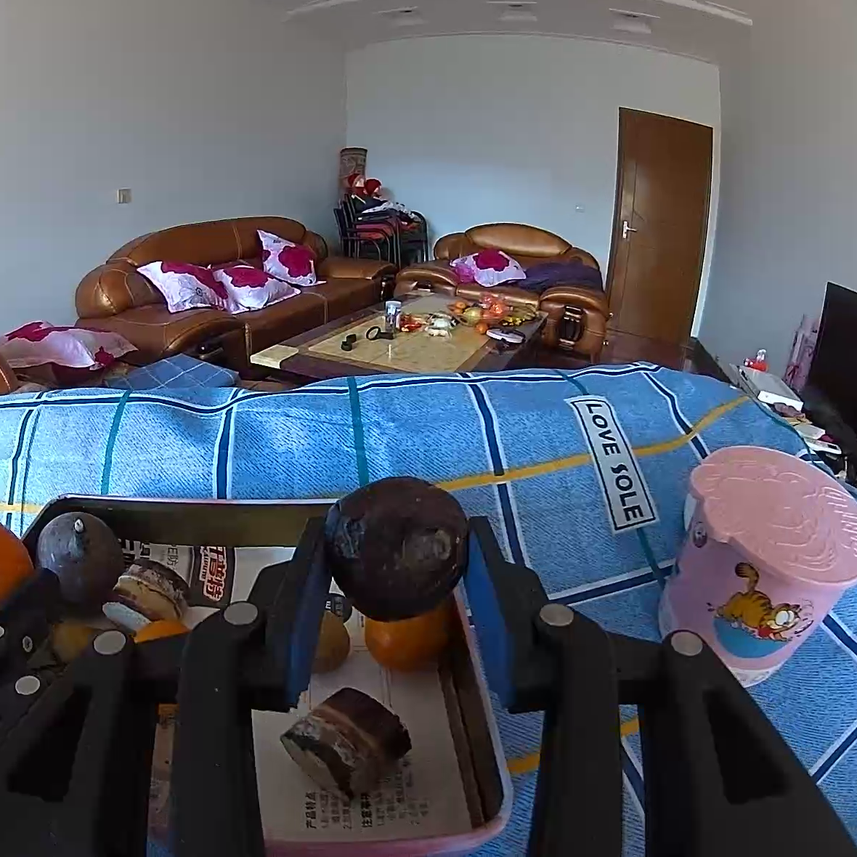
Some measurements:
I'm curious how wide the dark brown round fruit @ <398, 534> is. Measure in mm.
About 36 mm

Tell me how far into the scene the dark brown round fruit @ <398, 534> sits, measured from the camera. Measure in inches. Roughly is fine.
About 4 in

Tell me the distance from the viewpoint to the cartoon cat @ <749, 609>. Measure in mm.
About 121 mm

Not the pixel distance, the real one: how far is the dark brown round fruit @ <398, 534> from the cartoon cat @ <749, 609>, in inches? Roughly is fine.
About 6 in

